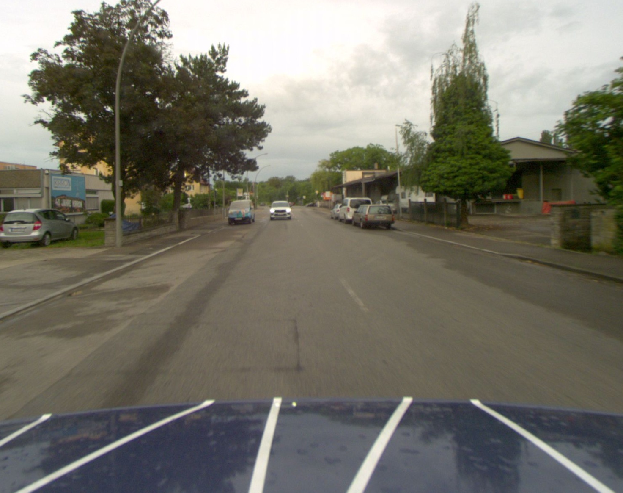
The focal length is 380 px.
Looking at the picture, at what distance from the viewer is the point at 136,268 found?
10467mm

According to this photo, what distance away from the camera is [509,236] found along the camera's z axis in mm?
16941

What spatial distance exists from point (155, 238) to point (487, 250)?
46.1 feet

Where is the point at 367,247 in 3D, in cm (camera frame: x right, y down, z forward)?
(193, -1, 1416)

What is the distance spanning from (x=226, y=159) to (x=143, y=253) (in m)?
13.9

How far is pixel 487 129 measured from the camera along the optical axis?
63.6 ft

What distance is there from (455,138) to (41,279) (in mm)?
18295

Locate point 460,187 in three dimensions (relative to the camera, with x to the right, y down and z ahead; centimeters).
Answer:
(713, -294, 1931)

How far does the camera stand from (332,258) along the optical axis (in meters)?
11.5

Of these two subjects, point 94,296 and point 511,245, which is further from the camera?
point 511,245

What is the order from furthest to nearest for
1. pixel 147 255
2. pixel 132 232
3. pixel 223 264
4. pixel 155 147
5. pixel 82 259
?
pixel 155 147 > pixel 132 232 > pixel 147 255 > pixel 82 259 > pixel 223 264

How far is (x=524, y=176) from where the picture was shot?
36.1m

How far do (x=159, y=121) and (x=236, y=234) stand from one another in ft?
22.1

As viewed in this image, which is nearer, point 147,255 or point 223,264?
point 223,264

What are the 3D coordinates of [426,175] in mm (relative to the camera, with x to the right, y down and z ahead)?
(5715, -3701, 19973)

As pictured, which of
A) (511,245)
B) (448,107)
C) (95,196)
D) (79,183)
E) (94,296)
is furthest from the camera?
(95,196)

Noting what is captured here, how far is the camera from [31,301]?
6870 mm

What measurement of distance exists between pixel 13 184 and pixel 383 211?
1020 inches

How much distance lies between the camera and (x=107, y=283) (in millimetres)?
8554

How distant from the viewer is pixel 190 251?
1360 centimetres

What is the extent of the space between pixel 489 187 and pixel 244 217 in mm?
16199

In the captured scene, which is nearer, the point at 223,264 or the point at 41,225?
the point at 223,264

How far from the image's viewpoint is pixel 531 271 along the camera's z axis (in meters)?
9.88
